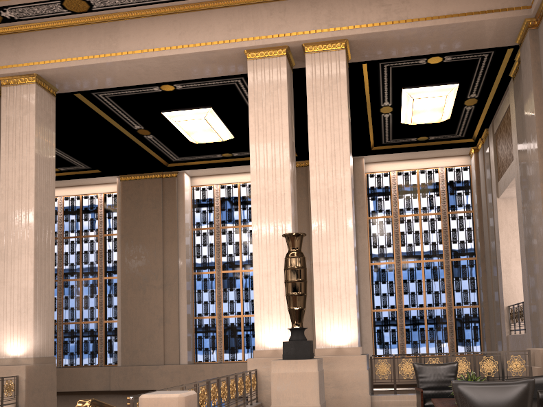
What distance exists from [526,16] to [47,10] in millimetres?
8257

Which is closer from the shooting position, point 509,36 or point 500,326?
point 509,36

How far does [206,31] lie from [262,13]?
1.03 meters

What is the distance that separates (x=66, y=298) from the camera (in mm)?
18768

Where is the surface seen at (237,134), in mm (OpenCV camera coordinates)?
(-849, -1722, 15814)

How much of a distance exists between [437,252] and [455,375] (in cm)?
884

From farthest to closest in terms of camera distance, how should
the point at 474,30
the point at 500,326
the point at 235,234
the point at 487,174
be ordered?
the point at 235,234 > the point at 487,174 > the point at 500,326 > the point at 474,30

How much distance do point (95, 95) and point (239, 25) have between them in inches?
153

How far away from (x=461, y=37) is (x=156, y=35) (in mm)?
5362

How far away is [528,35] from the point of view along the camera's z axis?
10247 millimetres

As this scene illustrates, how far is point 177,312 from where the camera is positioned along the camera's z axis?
17336 millimetres

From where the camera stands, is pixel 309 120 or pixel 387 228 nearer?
pixel 309 120

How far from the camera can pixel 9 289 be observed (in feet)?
36.3

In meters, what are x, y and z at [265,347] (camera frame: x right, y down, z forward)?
(-0.11, 2.40, 9.93)

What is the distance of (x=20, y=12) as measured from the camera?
37.8 feet

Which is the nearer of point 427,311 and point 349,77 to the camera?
point 349,77

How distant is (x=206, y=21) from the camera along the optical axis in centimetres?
1125

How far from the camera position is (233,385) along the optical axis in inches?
320

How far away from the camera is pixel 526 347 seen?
11752mm

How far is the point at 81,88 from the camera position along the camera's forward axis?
12547mm

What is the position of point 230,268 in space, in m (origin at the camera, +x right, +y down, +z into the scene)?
(-1.21, 1.94, 17.96)

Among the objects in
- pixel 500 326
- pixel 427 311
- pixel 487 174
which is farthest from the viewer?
pixel 427 311

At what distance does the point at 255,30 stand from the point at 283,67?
792 mm
